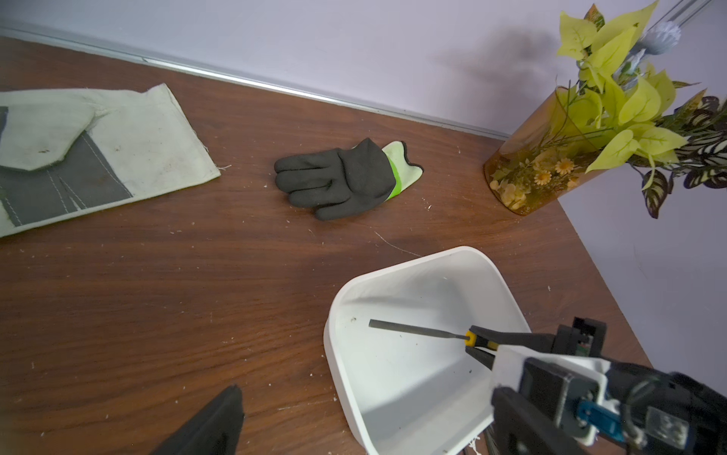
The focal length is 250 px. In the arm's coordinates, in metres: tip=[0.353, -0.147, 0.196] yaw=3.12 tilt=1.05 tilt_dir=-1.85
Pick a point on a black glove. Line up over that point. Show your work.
Black glove: at (337, 181)
Where the gripper would land: (284, 400)
Gap right in the image ≈ 0.028 m
Gap up in the image ≈ 0.243 m
Image right, in the arm's axes = (cos(yaw), sin(yaw)) = (cos(3.12), sin(3.12)) = (-1.000, 0.022)
Image up, in the arm's axes = (-sin(yaw), cos(yaw)) = (-0.022, -1.000)
Move = gap right * image right + gap up * image up = 0.028 * (-1.000, 0.022) + 0.243 * (-0.022, -1.000) = (-0.033, -0.242) m
New position = tip + move = (0.353, -0.147) + (-0.033, -0.242) = (0.320, -0.389) m
Distance to move = sqrt((-0.033)^2 + (-0.242)^2) = 0.244 m
Lined up to begin with (within 0.02 m)? 0.244 >= 0.02, so no
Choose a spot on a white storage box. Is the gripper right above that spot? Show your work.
White storage box: at (412, 387)
Where the gripper would land: (284, 400)
Gap right in the image ≈ 0.139 m
Gap up in the image ≈ 0.014 m
Image right, in the arm's axes = (cos(yaw), sin(yaw)) = (cos(3.12), sin(3.12)) = (-1.000, 0.022)
Image up, in the arm's axes = (-sin(yaw), cos(yaw)) = (-0.022, -1.000)
Move = gap right * image right + gap up * image up = 0.139 * (-1.000, 0.022) + 0.014 * (-0.022, -1.000) = (-0.139, -0.011) m
New position = tip + move = (0.353, -0.147) + (-0.139, -0.011) = (0.214, -0.158) m
Distance to move = sqrt((-0.139)^2 + (-0.011)^2) = 0.139 m
Lined up (within 0.02 m)? 0.139 >= 0.02, so no
